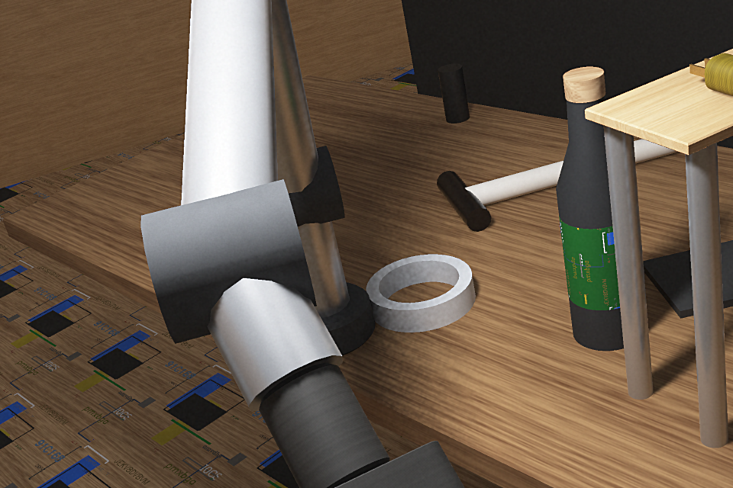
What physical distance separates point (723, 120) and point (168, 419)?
187.8 centimetres

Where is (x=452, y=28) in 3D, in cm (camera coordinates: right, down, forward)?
(14.1, -35.5, 172.4)

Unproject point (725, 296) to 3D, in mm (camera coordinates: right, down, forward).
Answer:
(304, 45, 887)

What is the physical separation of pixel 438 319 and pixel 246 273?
0.476 m

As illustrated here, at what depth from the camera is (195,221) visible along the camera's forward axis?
0.487 meters

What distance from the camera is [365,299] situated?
37.17 inches

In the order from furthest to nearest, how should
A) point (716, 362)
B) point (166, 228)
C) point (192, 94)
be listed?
1. point (716, 362)
2. point (192, 94)
3. point (166, 228)

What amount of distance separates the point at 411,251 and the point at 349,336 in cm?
18.5

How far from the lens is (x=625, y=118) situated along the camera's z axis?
673 mm

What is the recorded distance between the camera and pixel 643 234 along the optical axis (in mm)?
1021

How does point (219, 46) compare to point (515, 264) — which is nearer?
point (219, 46)

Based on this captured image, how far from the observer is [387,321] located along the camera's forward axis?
0.952m

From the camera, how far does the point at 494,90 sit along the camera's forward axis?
171.7 cm

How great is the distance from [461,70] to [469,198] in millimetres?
297

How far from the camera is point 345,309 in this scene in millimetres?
934

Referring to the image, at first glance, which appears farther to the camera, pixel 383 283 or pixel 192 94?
pixel 383 283

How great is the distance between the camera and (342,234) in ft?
3.758

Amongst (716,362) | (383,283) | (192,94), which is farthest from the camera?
(383,283)

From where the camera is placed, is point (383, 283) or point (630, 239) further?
point (383, 283)

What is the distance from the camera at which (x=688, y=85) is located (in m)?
0.701

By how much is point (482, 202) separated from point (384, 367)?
0.292 metres

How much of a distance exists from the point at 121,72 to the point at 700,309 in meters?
3.419

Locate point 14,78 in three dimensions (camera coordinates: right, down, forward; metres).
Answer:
(-1.253, -0.590, 3.723)
